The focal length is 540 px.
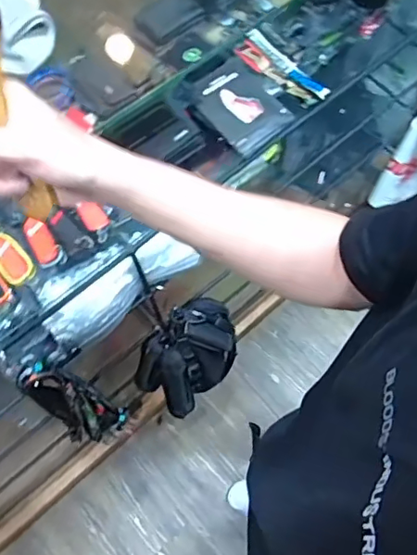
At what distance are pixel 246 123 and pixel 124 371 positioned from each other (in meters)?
0.802

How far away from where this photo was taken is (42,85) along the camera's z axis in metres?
0.863

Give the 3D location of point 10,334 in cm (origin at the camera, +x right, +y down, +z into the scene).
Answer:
(-33.6, 9.9, 96.5)

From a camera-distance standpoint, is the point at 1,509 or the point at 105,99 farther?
the point at 1,509

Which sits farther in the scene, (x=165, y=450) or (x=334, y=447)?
(x=165, y=450)

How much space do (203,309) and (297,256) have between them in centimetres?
58.6

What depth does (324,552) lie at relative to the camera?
29.3 cm

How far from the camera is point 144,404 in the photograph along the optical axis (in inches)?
59.85

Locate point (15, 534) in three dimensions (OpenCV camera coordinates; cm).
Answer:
(-49.8, 66.8, 145.4)

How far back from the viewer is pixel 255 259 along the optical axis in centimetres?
48.1

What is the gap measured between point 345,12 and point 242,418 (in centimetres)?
106.2

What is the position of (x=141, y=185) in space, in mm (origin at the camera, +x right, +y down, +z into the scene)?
(-51, -71, 427)

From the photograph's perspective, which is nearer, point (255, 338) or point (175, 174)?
point (175, 174)

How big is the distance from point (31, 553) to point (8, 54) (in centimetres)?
134.2

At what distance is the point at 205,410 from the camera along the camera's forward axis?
1578mm

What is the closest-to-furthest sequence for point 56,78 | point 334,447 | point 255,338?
point 334,447 → point 56,78 → point 255,338

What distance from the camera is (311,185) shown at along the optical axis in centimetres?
181.1

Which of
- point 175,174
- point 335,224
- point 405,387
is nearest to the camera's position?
point 405,387

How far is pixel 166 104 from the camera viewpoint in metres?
0.836

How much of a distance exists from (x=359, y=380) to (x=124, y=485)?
1.296m

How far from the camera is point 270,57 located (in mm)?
922

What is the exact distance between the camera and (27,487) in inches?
56.77

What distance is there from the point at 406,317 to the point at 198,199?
200 mm
